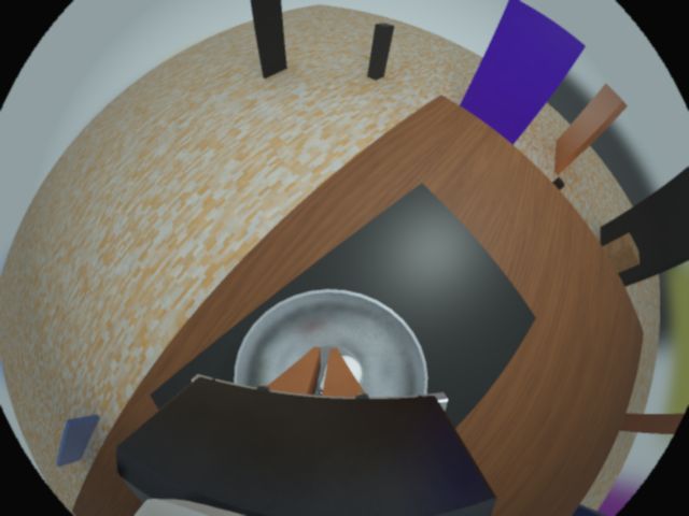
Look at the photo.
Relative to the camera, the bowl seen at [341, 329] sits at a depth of 272 millimetres.
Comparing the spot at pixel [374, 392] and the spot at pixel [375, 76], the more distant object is the spot at pixel [375, 76].
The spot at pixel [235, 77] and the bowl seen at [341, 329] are 2427 millimetres apart.
